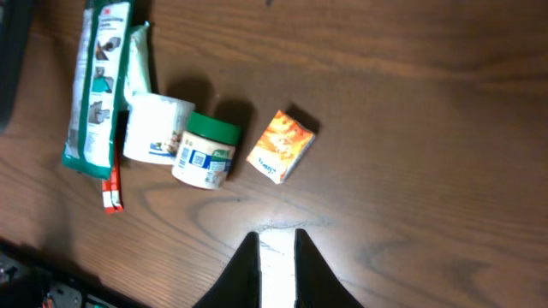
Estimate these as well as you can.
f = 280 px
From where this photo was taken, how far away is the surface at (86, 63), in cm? 43.0 cm
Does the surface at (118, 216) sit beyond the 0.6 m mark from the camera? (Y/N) N
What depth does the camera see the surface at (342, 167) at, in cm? 33.1 cm
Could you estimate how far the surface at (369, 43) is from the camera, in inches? 12.8 in
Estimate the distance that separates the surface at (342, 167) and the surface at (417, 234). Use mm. 109 mm
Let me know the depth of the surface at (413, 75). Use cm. 30.9 cm
